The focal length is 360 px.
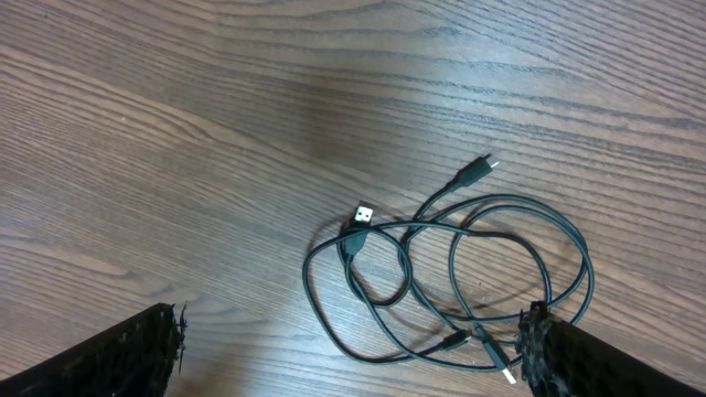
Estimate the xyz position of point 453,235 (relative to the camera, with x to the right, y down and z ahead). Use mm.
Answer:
(81, 30, 292)

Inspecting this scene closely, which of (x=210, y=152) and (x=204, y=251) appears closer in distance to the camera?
(x=210, y=152)

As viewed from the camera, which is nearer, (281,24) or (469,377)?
(281,24)

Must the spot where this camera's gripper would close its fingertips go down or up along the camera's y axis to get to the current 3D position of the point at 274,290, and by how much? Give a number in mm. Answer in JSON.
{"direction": "down", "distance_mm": 49}

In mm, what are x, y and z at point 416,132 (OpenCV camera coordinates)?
(46, -50, 268)

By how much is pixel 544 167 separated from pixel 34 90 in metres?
0.40

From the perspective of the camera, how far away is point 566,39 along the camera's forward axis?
9.46 inches

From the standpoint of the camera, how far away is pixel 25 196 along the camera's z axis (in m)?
0.31

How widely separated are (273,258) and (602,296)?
28.2 cm

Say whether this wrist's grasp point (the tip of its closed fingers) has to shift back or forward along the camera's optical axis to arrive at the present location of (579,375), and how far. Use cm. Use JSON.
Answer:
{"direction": "back", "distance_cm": 2.1}

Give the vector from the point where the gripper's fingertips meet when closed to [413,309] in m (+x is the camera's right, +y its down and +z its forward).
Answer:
(0.053, 0.064, 0.222)

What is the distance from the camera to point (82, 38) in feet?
0.87

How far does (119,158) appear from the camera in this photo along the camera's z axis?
0.29m

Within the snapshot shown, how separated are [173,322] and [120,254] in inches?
11.09

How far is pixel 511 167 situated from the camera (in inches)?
10.64

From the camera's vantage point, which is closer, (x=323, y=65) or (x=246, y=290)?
(x=323, y=65)

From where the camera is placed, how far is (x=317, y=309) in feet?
1.06

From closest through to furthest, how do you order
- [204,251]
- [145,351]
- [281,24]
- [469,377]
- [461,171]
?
[145,351] → [281,24] → [461,171] → [204,251] → [469,377]

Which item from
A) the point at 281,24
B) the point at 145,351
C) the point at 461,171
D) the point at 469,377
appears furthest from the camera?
the point at 469,377

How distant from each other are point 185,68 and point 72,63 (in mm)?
91

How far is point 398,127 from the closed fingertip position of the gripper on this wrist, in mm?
196

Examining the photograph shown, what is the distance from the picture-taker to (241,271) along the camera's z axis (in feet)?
1.05

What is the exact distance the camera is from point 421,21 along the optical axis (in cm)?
24.4

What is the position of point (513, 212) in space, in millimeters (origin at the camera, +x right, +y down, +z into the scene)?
(125, 10, 282)

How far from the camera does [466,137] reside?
266 millimetres

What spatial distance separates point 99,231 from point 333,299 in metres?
0.22

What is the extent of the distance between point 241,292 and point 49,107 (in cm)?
21.7
